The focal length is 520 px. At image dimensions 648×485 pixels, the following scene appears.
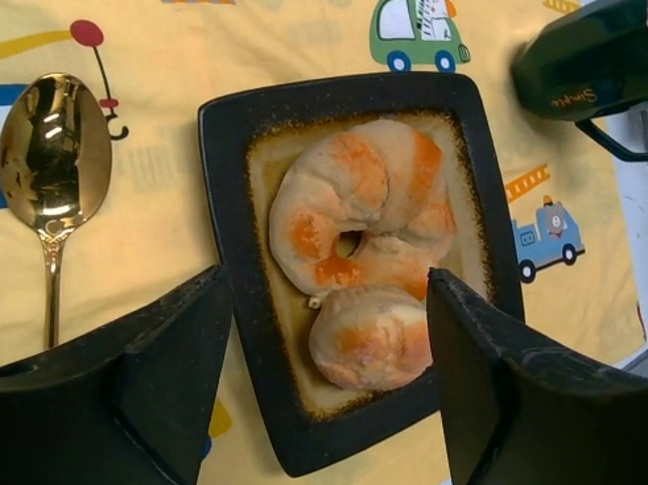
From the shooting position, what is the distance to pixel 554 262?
0.41 metres

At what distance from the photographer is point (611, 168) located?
451 millimetres

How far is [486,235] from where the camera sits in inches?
13.45

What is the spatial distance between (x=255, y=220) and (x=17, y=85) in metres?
0.12

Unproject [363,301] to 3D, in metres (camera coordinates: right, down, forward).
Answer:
(0.019, 0.028, 0.254)

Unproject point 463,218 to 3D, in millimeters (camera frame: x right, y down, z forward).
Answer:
(93, -16, 340)

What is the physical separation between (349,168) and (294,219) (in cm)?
3.7

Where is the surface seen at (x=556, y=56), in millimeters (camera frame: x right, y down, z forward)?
(162, -130, 347)

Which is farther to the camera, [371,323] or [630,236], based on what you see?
[630,236]

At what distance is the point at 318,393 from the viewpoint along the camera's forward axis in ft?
0.92

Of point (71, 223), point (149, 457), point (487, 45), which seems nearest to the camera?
point (149, 457)

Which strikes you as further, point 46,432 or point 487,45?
point 487,45

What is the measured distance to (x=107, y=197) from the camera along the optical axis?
0.787ft

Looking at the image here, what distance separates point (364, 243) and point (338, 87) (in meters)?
0.09

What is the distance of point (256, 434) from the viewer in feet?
0.90

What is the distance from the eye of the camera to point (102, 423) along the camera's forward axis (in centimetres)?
7.5

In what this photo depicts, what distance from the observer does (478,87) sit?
13.31 inches

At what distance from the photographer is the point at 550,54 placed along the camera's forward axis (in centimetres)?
35.0

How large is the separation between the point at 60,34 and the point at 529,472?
9.87 inches

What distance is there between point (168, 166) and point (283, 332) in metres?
0.10

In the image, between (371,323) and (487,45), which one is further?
(487,45)

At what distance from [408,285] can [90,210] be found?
6.37 inches

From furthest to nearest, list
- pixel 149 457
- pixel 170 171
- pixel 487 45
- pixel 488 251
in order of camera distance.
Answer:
pixel 487 45
pixel 488 251
pixel 170 171
pixel 149 457
